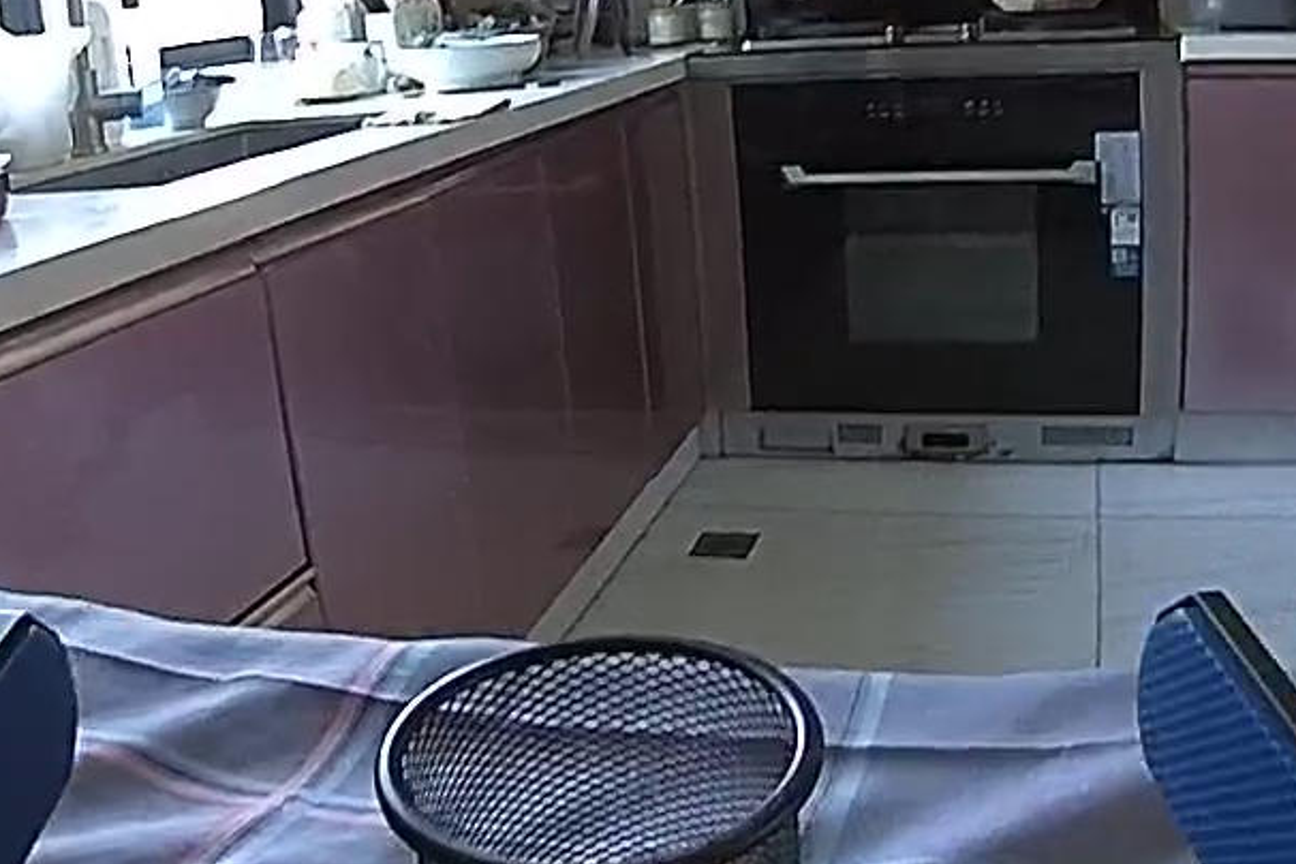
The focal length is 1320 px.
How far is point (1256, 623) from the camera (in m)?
1.661
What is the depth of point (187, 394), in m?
1.045
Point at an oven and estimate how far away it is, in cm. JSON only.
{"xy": [954, 229], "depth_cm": 228.5}
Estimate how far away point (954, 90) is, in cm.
223.0
